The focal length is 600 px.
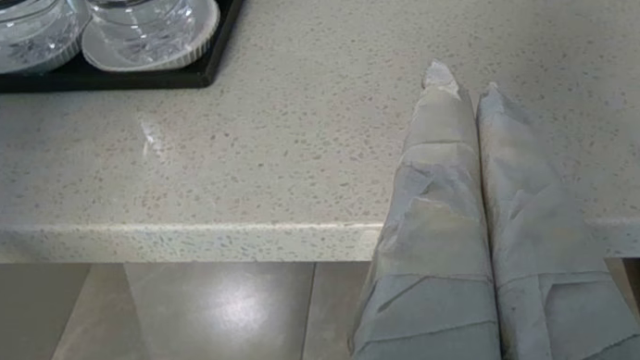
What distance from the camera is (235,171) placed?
0.36 m

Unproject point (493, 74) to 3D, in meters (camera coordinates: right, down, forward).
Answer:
(0.112, -0.068, 0.368)

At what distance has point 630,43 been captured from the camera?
1.205 ft

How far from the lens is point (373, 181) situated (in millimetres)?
338

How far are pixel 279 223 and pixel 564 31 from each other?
0.755 feet

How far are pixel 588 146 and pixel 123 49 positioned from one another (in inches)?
12.30

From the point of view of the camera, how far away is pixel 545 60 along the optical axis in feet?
1.21

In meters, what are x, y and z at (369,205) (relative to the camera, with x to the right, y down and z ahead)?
(0.028, 0.014, 0.331)

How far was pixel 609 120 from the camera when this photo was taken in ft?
1.09

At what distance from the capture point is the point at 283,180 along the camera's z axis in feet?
1.15

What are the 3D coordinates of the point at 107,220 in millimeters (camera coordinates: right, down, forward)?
(-117, 22, 363)

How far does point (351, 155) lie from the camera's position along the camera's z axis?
350mm

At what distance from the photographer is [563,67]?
0.36 metres

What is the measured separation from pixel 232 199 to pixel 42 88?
0.18 metres

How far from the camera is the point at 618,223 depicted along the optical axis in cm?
29.8

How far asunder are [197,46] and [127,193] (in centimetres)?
11.5
